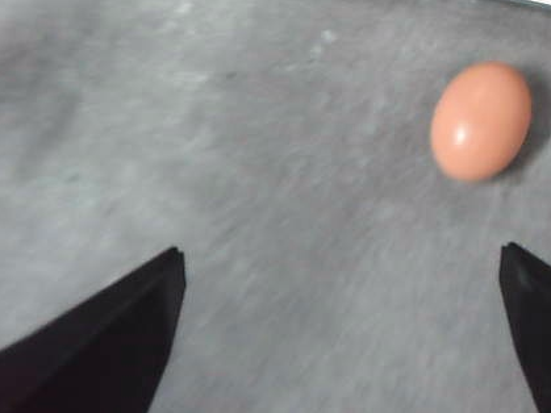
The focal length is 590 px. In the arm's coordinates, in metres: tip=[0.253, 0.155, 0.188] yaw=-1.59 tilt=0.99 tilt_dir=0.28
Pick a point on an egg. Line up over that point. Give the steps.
Egg: at (481, 113)
Going straight down, the gripper lands at: (497, 380)
Offset right in the image ≈ 0.015 m, ignoring height (the point only appears left of the landing spot because of the viewpoint)
Offset up in the image ≈ 0.104 m
Image right, in the arm's axes = (cos(yaw), sin(yaw)) = (cos(-1.59), sin(-1.59)) = (-0.019, -1.000)
Image up, in the arm's axes = (-sin(yaw), cos(yaw)) = (1.000, -0.019)
Move = offset right × image right + offset up × image up = 0.015 × (-0.019, -1.000) + 0.104 × (1.000, -0.019) = (0.104, -0.017) m
New position = tip + move = (0.253, 0.155) + (0.104, -0.017) = (0.357, 0.138) m
Length of the move = √(0.104² + (-0.017)²) = 0.105 m
Lined up before moving (within 0.02 m)? 0.105 ≥ 0.02, so no
